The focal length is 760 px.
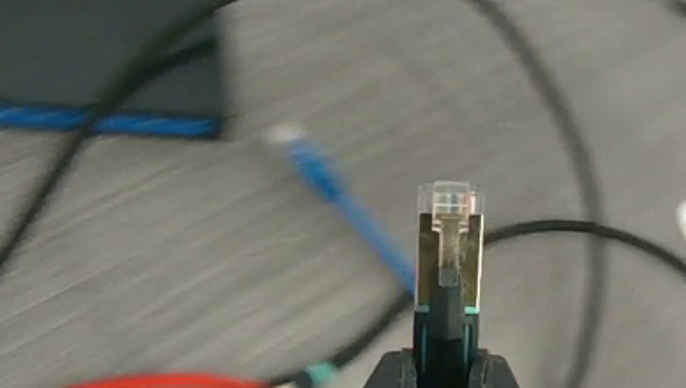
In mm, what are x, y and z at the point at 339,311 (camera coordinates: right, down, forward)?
(-1, 57, 369)

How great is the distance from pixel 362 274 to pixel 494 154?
0.115 m

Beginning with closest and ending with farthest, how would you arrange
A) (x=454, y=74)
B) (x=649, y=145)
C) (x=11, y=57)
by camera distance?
(x=11, y=57)
(x=454, y=74)
(x=649, y=145)

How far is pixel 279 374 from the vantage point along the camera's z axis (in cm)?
34.7

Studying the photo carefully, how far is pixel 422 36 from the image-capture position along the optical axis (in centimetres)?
45.3

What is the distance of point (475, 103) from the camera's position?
0.446m

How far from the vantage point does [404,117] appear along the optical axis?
42.6 cm

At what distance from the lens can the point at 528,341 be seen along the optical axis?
0.395 metres

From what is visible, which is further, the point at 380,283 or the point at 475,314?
the point at 380,283

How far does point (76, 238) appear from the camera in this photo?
0.345 m

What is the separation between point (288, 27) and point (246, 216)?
0.112 m

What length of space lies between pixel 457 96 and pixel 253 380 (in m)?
0.203

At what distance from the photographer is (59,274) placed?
336 mm

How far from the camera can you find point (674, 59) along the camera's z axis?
1.715 feet

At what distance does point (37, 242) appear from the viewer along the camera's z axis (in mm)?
339

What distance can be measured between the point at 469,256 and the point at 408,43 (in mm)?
331

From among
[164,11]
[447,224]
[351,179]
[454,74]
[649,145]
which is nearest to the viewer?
[447,224]

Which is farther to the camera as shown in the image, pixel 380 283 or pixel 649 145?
pixel 649 145

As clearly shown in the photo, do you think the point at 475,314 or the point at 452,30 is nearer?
the point at 475,314

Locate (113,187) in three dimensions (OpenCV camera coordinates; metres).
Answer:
(-0.100, -0.001, 0.359)

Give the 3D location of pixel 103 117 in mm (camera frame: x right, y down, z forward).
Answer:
(-101, -32, 351)

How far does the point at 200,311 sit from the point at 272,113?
0.110 m

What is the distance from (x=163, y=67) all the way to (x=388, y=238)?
0.435ft
